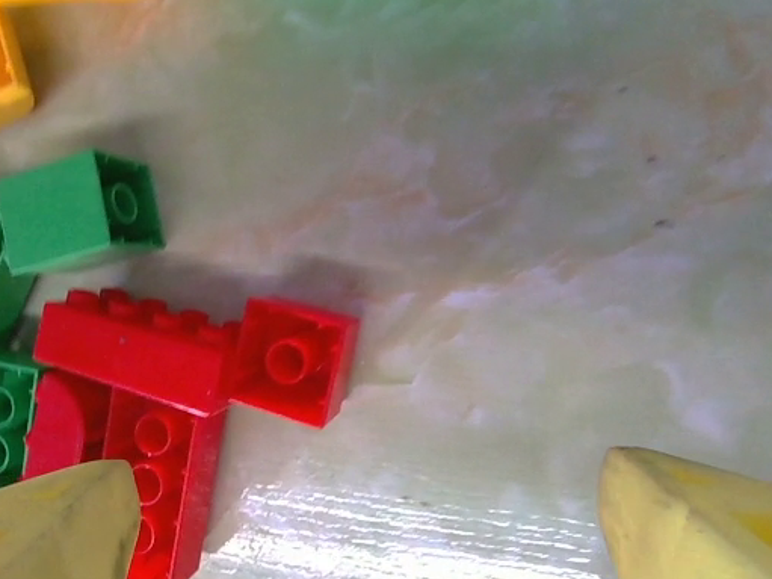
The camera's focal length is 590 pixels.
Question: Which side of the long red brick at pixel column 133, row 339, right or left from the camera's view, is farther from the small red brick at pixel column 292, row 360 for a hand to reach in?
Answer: left

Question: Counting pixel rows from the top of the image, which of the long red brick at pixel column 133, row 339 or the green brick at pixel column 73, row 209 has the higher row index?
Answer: the long red brick

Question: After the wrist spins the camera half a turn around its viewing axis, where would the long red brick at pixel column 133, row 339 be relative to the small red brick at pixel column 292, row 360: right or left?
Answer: right

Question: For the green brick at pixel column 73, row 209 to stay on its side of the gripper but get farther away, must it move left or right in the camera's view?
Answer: left

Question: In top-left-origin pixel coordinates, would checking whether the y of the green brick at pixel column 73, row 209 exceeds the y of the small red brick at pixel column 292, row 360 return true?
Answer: no

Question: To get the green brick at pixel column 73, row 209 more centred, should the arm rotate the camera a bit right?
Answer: no

